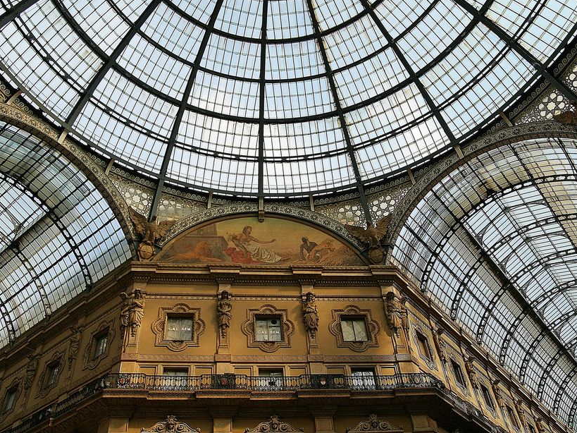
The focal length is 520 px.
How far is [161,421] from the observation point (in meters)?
25.6

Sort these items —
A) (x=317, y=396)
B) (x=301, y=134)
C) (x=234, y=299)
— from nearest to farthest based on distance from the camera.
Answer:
(x=317, y=396) < (x=234, y=299) < (x=301, y=134)

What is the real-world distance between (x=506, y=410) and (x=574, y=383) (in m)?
26.0

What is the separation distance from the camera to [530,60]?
99.0ft

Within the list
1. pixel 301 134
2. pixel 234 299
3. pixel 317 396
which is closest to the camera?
pixel 317 396

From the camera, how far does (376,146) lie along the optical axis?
1478 inches

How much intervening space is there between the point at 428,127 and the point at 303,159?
356 inches

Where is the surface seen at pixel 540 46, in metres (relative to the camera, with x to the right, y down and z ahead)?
(14.57, -9.87, 30.51)

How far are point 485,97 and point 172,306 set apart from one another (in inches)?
924

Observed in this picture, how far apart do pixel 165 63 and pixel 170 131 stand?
457 centimetres

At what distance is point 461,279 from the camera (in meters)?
43.5

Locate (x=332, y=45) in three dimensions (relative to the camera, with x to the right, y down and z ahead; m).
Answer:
(3.05, -11.78, 35.84)

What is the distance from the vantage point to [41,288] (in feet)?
130

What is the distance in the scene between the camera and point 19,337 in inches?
1560

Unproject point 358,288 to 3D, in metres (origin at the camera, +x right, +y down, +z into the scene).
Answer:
(4.36, 4.43, 32.53)

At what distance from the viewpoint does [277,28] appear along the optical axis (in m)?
35.7

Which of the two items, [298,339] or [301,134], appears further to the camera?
[301,134]

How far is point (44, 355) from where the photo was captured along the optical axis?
34.3 m

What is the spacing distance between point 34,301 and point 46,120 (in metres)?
16.2

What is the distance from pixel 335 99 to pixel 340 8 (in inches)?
239

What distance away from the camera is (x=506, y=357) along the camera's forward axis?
5193 cm

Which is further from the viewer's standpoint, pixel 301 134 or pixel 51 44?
pixel 301 134

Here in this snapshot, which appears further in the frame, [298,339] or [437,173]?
[437,173]
